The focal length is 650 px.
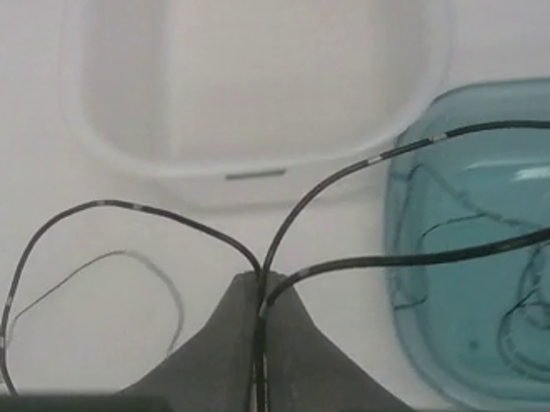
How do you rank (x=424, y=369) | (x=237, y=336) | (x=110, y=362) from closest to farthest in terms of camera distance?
(x=237, y=336)
(x=424, y=369)
(x=110, y=362)

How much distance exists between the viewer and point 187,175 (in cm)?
46.4

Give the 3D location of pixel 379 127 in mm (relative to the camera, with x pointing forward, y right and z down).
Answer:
(454, 73, -55)

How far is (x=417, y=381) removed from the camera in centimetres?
52.2

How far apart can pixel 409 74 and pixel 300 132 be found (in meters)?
0.128

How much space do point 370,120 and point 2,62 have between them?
1.357ft

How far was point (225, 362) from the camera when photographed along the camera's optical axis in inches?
3.59

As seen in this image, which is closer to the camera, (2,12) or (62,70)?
(62,70)

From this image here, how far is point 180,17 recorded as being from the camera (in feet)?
2.266

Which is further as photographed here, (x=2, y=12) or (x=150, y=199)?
(x=2, y=12)

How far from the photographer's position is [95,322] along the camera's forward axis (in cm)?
58.5

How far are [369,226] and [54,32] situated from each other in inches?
16.36

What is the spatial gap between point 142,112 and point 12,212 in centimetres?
17.0

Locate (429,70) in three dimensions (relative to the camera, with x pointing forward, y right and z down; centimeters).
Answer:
(46.2, 11.0, -9.7)

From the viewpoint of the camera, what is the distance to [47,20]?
72.5 centimetres

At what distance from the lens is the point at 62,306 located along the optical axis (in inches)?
23.49

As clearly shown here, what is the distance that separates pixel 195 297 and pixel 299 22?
0.989 feet

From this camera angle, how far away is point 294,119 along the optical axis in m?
0.629

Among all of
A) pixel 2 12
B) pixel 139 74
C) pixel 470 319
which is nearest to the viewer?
pixel 470 319

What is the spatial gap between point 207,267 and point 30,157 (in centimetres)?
22.9

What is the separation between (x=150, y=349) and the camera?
1.858 ft

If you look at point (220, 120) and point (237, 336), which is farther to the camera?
point (220, 120)

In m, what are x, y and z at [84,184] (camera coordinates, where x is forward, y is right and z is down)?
(0.640, -0.190, -0.022)
